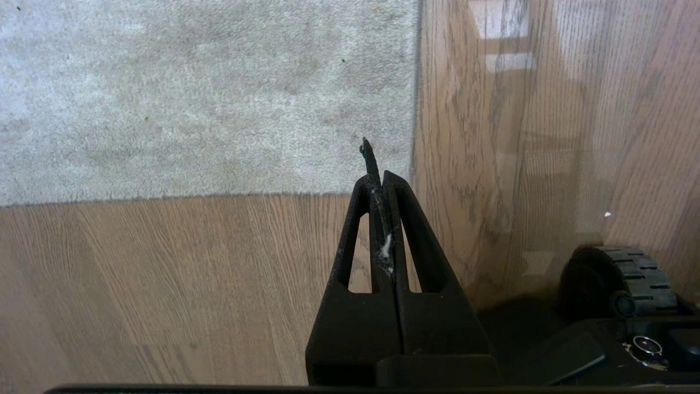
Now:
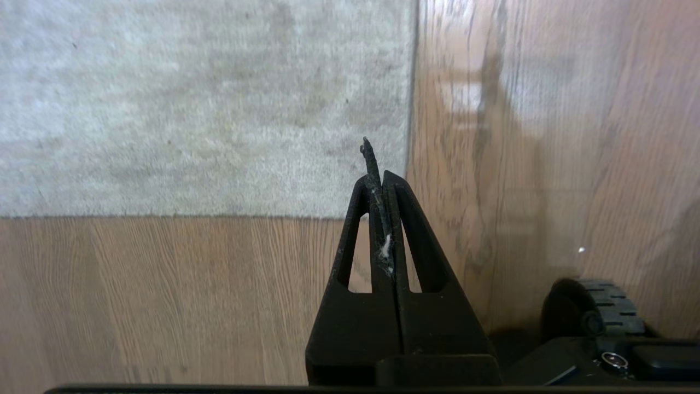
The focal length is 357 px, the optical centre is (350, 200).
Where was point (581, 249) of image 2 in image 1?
[606, 214]
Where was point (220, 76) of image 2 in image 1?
[193, 38]
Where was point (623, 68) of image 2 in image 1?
[676, 0]
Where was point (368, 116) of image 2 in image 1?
[368, 77]
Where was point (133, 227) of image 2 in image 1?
[122, 212]
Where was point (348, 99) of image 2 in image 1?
[344, 58]
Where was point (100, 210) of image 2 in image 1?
[84, 196]
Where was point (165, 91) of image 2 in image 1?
[133, 59]
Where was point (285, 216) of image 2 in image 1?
[283, 193]
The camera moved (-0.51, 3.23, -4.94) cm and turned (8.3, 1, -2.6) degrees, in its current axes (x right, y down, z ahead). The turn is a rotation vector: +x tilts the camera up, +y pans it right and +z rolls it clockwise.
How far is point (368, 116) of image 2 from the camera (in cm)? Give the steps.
Same point in image 1: (368, 77)
Lens distortion: small
With the camera's turn undone = (368, 77) rotated by (-8.3, -1, 2.6) degrees = (365, 133)
Shift in y = 133 - 116 = 17 px
Pixels from centre = 133 - 200 = -67 px
Depth = (focal length × move down - pixels from centre × move ahead) / shift = (357 × 3.23 - (-67) × (-4.94)) / 17 = (1153.11 - 330.98) / 17 = 822.13 / 17 = 48.4 cm
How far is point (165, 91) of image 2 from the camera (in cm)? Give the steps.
Same point in image 1: (133, 59)
Lens distortion: small
With the camera's turn undone = (133, 59) rotated by (-8.3, -1, 2.6) degrees = (140, 105)
Shift in x = 140 - 165 = -25 px
Pixels from centre = 140 - 350 = -210 px
Depth = (focal length × move right - pixels from centre × move ahead) / shift = (357 × (-0.51) - (-210) × (-4.94)) / (-25) = (-182.07 - 1037.4) / (-25) = -1219.47 / (-25) = 48.8 cm
